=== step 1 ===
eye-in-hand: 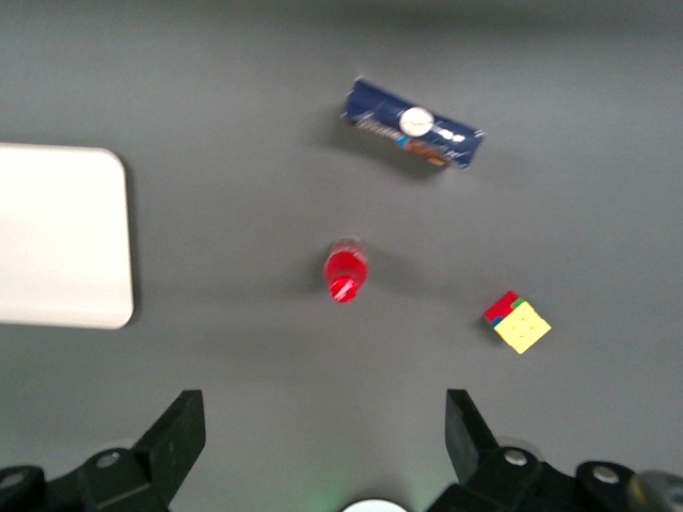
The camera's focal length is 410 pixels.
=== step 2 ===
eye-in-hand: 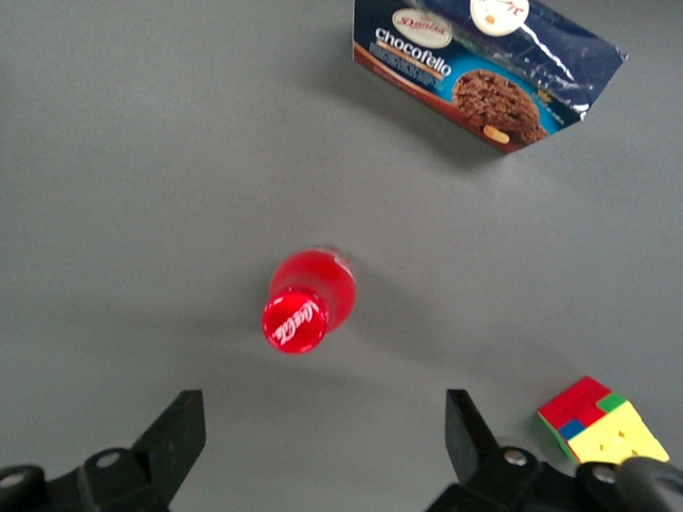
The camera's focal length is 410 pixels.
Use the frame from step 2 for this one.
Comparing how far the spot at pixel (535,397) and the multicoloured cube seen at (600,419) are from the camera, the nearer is the multicoloured cube seen at (600,419).
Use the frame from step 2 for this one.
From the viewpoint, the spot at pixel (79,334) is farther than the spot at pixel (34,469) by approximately 0.257 m.
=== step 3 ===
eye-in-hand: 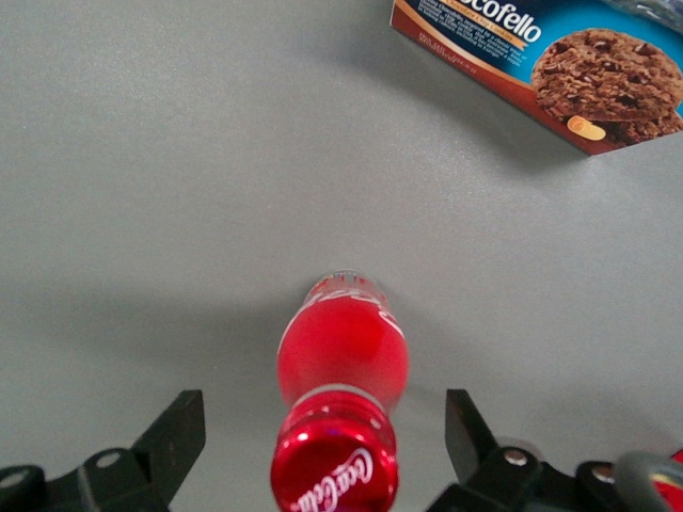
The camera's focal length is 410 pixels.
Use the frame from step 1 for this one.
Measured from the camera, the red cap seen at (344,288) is 0.428 m away.
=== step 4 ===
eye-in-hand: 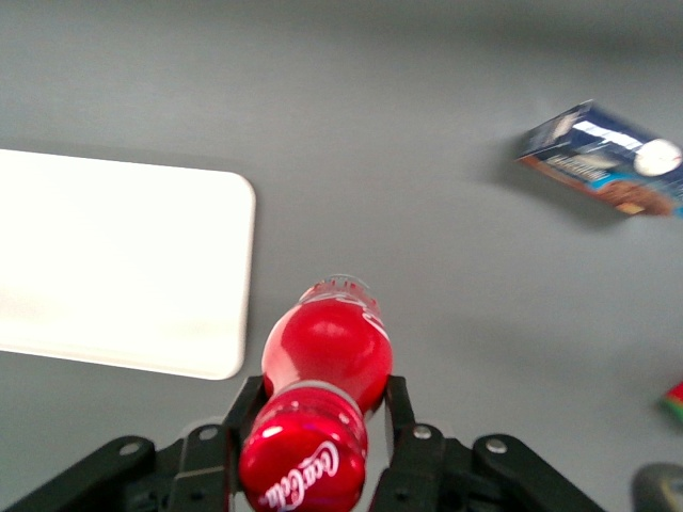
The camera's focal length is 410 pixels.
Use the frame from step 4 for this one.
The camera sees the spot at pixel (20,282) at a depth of 0.545 m.
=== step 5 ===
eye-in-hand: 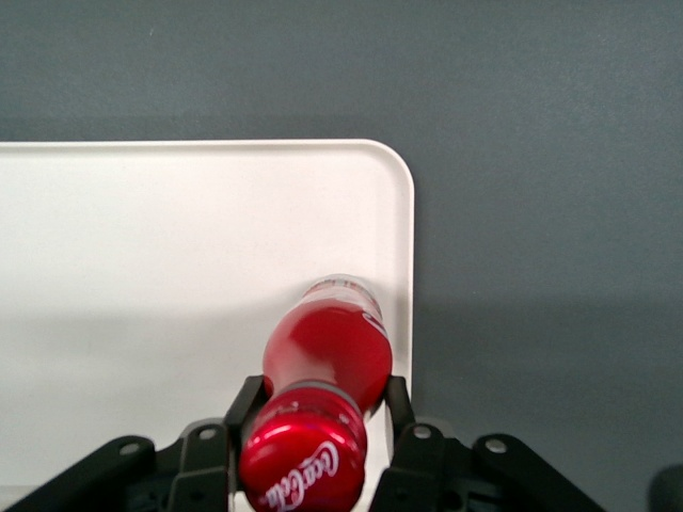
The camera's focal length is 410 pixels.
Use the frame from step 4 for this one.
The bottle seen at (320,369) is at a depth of 0.136 m.
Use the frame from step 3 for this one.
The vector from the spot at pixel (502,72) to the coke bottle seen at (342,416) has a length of 0.221 m.
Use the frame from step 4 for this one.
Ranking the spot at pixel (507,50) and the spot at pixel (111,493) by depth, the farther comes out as the spot at pixel (507,50).
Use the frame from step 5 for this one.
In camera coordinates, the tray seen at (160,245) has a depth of 0.286 m.
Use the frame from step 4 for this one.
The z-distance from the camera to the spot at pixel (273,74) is 0.498 m.
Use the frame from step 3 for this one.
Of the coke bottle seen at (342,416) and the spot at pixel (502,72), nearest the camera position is the coke bottle seen at (342,416).
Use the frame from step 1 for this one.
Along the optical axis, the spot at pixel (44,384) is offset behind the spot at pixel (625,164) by 0.098 m.
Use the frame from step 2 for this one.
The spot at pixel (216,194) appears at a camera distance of 0.355 m.
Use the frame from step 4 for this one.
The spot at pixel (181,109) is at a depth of 0.509 m.
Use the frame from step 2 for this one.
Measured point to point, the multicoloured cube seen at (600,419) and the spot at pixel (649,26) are 0.325 m apart.
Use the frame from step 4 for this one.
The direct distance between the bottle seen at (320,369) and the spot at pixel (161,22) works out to 0.534 m.
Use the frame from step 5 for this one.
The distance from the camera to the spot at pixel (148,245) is 0.286 m.
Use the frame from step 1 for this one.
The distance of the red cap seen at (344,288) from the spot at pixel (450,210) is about 0.246 m.
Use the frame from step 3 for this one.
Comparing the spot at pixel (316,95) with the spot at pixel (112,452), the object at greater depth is the spot at pixel (316,95).
